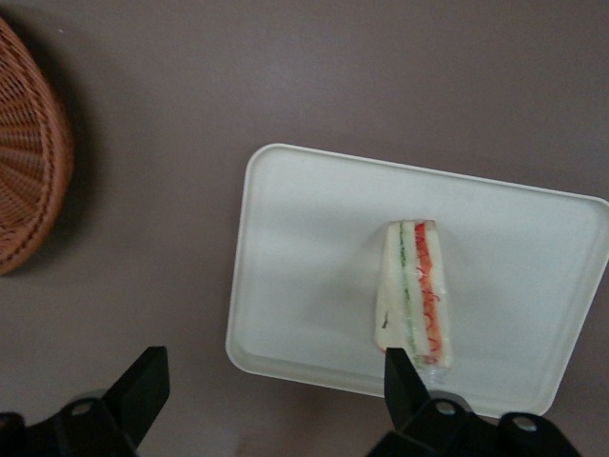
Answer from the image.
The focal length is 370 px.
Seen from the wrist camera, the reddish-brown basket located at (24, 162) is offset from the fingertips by 28.6 centimeters to the left.
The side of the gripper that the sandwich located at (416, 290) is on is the right.
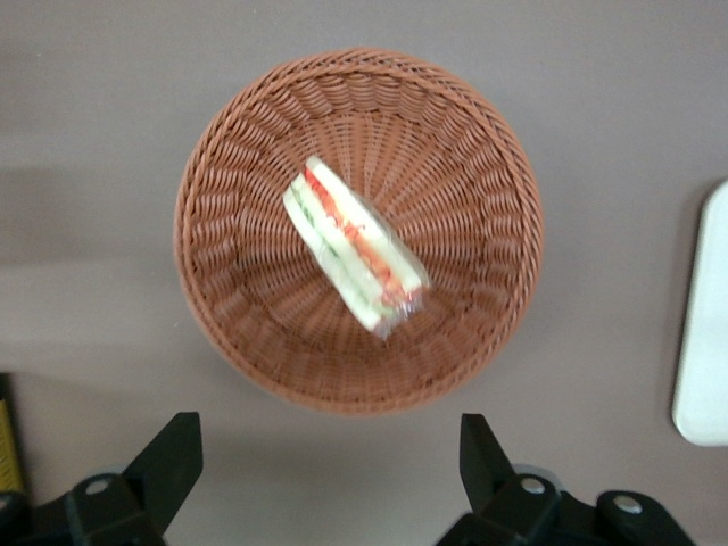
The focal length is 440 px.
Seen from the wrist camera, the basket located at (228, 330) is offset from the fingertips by 10.5 centimeters to the left.
